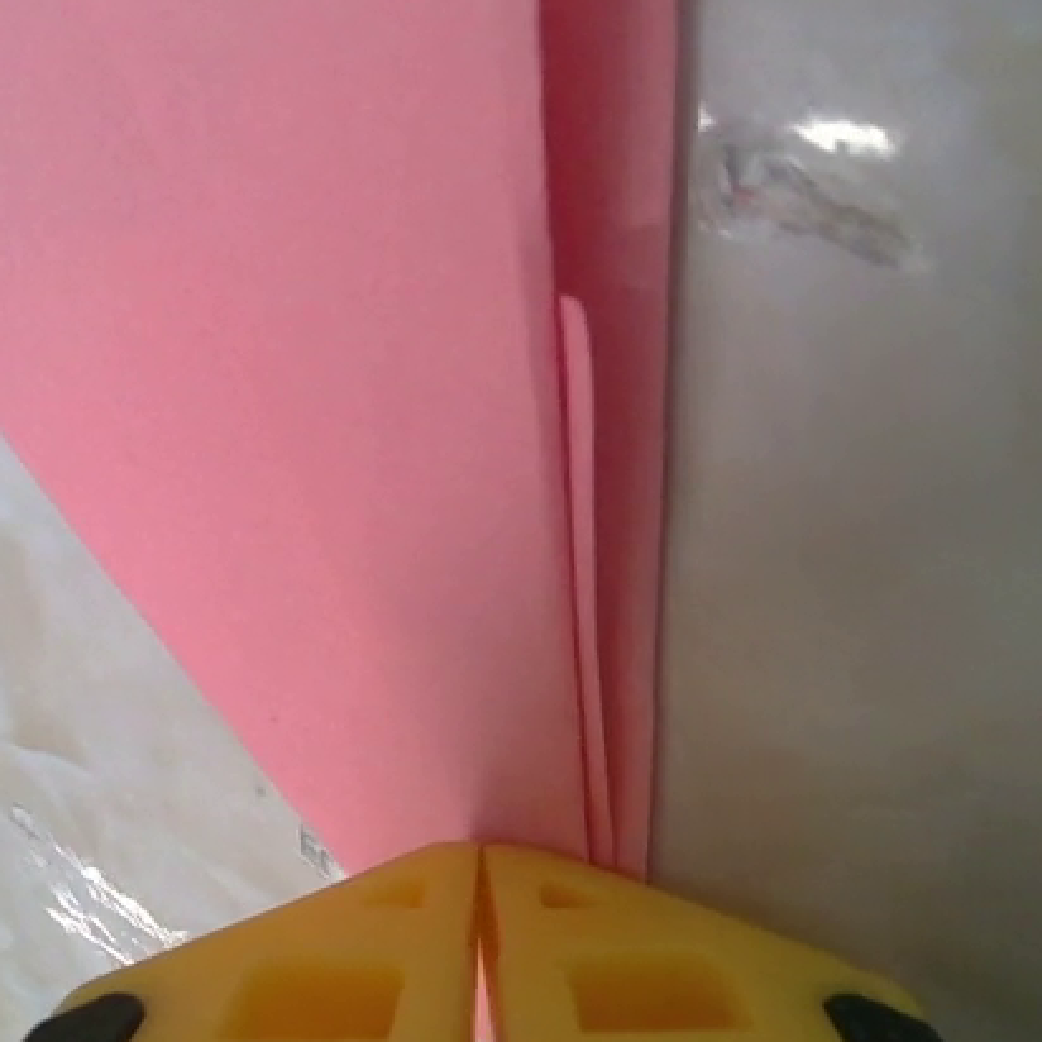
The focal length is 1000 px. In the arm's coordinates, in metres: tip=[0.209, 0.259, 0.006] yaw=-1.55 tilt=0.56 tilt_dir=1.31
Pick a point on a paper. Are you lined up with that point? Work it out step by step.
Paper: pixel (190, 168)
Going straight down, the gripper lands at: (493, 889)
Offset right in the picture ≈ -0.028 m
Offset up in the picture ≈ 0.065 m
Picture right, in the arm's axes = (cos(yaw), sin(yaw)) = (cos(-1.55), sin(-1.55)) = (0.021, -1.000)
Picture up, in the arm's axes = (-sin(yaw), cos(yaw)) = (1.000, 0.021)
Move = offset right × picture right + offset up × picture up = -0.028 × (0.021, -1.000) + 0.065 × (1.000, 0.021) = (0.064, 0.029) m
New position = tip + move = (0.209, 0.259) + (0.064, 0.029) = (0.273, 0.288) m
Length of the move = √(0.064² + 0.029²) = 0.070 m
Lined up (within 0.02 m)? 0.070 ≥ 0.02, so no
